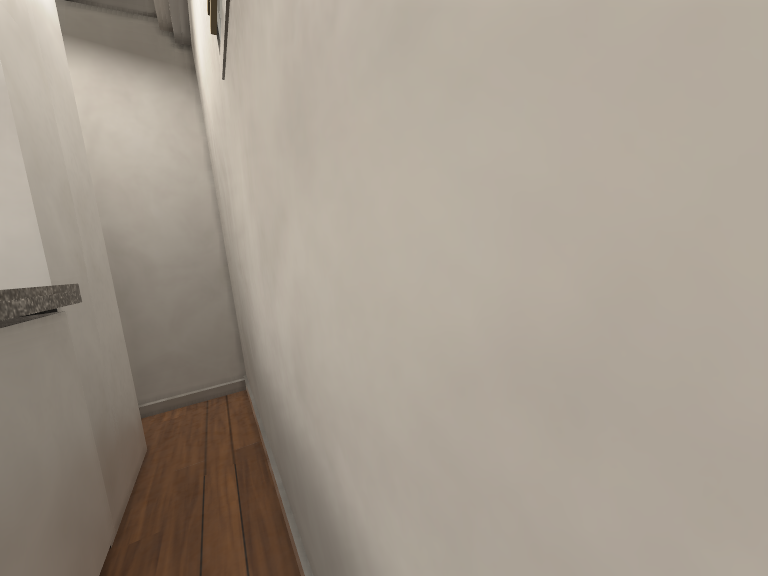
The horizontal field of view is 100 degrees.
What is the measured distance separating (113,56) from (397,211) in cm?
299.9

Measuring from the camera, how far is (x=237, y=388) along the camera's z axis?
97.83 inches

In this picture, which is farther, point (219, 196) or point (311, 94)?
point (219, 196)

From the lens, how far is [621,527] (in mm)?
118

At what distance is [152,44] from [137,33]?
94mm

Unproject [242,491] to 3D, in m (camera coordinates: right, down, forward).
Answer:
(-0.599, 0.861, 1.371)

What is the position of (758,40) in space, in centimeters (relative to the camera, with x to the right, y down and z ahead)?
(8.5, -5.6, 7.4)

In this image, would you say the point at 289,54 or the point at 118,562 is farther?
the point at 118,562

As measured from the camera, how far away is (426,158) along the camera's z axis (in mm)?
184

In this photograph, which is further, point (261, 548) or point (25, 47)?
point (25, 47)

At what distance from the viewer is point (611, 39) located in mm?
98

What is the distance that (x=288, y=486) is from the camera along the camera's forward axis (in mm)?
1088

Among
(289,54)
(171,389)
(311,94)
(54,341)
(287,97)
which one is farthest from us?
(171,389)

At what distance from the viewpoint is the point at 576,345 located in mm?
123

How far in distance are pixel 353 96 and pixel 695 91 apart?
0.723ft

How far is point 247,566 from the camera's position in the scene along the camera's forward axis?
102.4 centimetres

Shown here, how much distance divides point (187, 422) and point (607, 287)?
8.277 ft

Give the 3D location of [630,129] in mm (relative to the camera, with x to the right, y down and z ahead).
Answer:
(74, -48, 97)

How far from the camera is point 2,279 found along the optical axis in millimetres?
1001

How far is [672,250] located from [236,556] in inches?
56.52

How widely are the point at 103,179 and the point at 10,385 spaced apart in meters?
1.95

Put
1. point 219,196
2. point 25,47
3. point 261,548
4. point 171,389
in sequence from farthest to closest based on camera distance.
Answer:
point 171,389 → point 219,196 → point 25,47 → point 261,548

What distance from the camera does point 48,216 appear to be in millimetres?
1113
